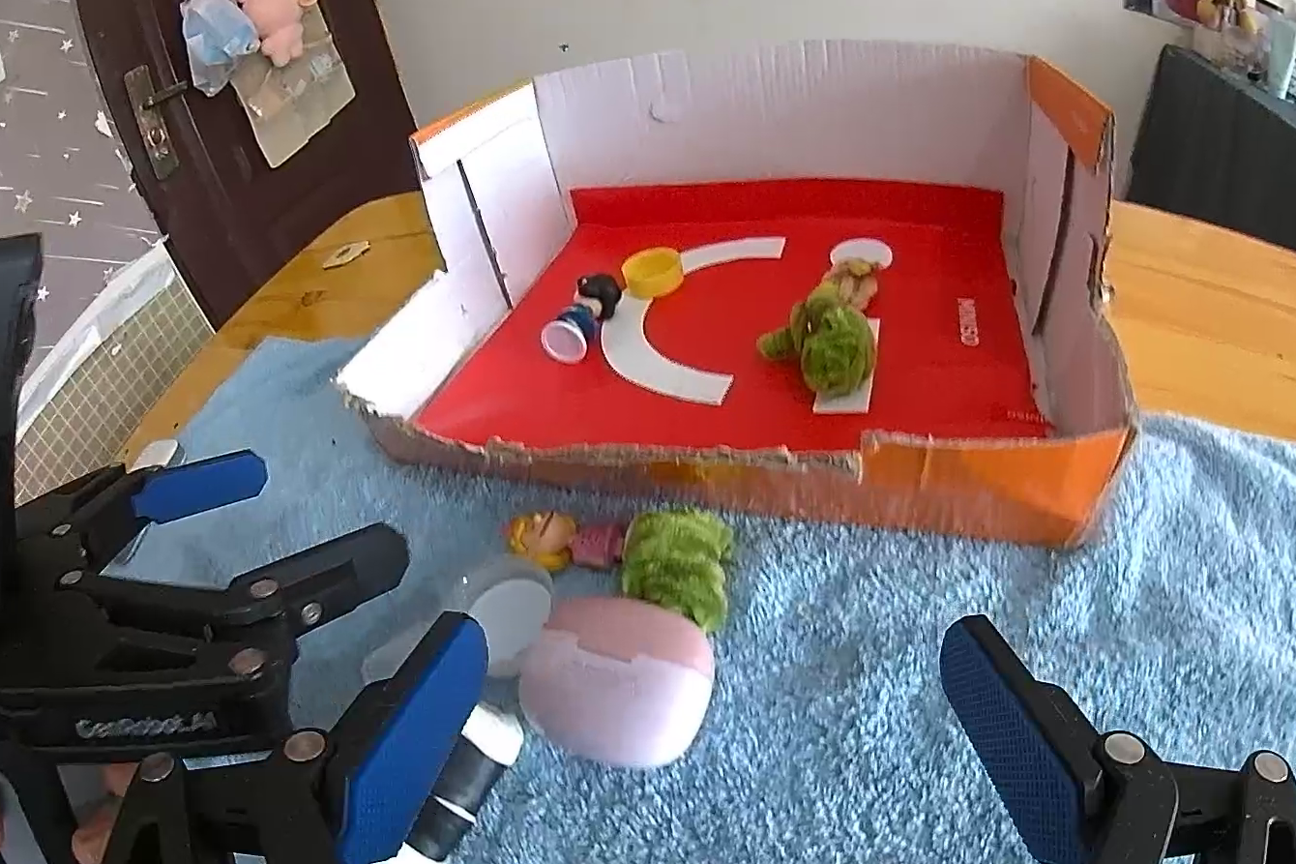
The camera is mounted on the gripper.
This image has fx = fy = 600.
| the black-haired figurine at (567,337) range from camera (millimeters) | 252 |
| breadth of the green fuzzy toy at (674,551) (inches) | 1.1 |
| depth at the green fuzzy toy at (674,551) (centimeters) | 16.1 |
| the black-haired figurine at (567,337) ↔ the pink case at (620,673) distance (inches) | 6.3 |
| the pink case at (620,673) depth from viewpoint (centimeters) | 14.1 |
